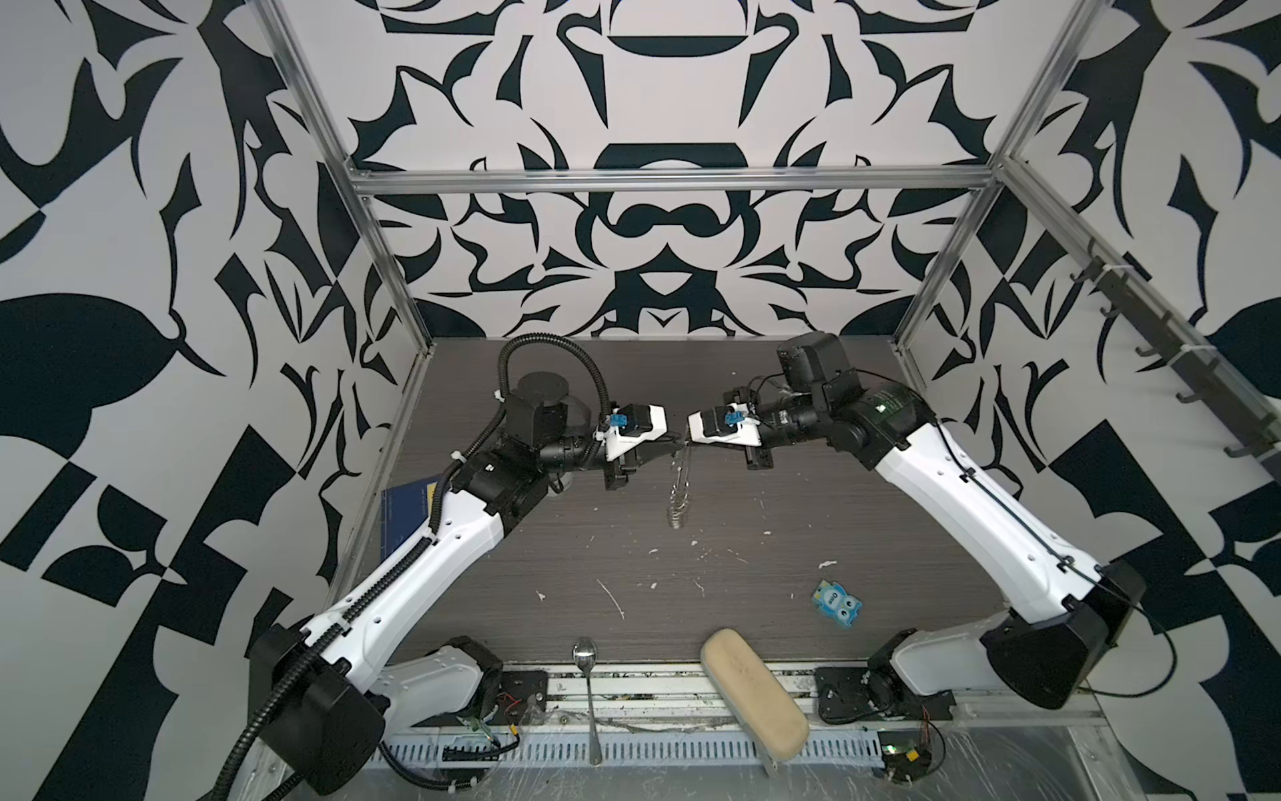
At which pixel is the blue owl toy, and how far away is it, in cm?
(832, 598), 83.4 cm
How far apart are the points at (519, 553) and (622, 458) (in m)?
0.41
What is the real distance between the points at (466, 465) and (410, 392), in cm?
75.0
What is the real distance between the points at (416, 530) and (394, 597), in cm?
6.5
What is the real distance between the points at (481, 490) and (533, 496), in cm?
5.5
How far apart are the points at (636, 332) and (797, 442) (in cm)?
72.3
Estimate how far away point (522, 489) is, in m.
0.53
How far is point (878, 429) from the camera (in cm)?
48.8
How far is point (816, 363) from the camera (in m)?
0.54
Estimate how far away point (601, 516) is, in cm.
94.6
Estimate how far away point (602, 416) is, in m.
0.66
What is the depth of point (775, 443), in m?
0.60
